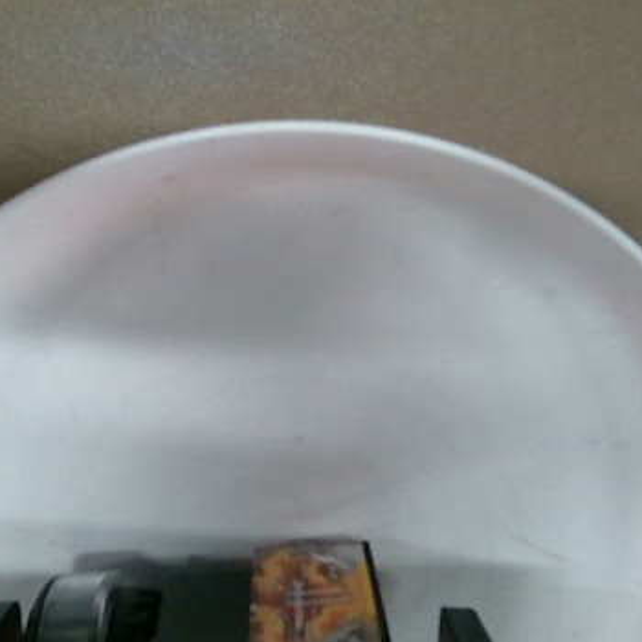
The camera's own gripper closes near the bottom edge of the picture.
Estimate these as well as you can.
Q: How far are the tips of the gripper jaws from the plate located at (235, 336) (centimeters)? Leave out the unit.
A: 7.1
